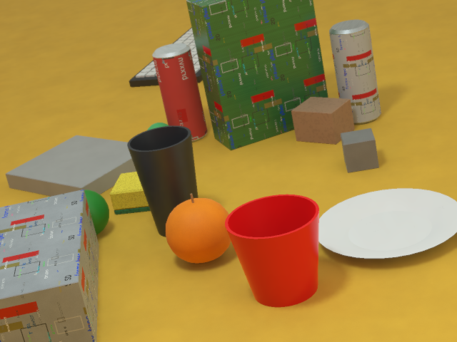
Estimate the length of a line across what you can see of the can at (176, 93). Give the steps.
Real size ~ 5.1 cm
Edge pixels: (162, 97), (198, 89)
Apparent size = sqrt((198 - 162)**2 + (97 - 89)**2) = 37 px
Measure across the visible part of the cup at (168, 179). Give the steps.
Real size ~ 6.1 cm
Edge pixels: (143, 188), (194, 170)
Apparent size = sqrt((194 - 143)**2 + (188 - 170)**2) = 54 px
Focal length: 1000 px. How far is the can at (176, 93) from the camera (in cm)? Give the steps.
Distance from the camera = focal length * real size / apparent size = 1000 * 5.1 / 37 = 137.8 cm
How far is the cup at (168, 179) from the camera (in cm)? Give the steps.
Distance from the camera = focal length * real size / apparent size = 1000 * 6.1 / 54 = 113.0 cm
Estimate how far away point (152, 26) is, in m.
2.064
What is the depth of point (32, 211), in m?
1.102
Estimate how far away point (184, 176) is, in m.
1.117
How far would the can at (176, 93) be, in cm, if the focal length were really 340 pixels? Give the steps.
Distance from the camera = focal length * real size / apparent size = 340 * 5.1 / 37 = 46.9 cm
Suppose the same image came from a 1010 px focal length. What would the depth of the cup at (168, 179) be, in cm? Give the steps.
Distance from the camera = focal length * real size / apparent size = 1010 * 6.1 / 54 = 114.1 cm
